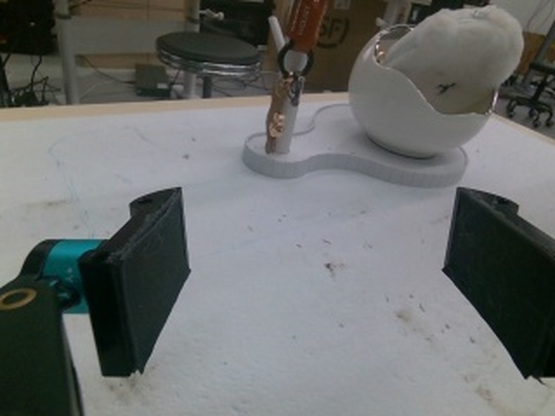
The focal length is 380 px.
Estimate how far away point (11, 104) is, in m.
1.405
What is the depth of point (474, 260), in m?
0.094
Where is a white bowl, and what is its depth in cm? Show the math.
Pixel: (418, 132)
Edges: (358, 61), (468, 140)
Size in the image = √((468 - 358)² + (140 - 61)²) = 135 px
True size ≈ 12.3 cm
Depth = focal length · true size / size in the image = 380 · 12.3 / 135 = 34.6 cm
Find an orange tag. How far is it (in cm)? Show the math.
Pixel: (306, 42)
Edges: (288, 19), (318, 27)
Size in the image = √((318 - 288)² + (27 - 19)²) = 31 px
True size ≈ 2.3 cm
Depth = focal length · true size / size in the image = 380 · 2.3 / 31 = 28.2 cm
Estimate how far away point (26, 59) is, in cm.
215.0
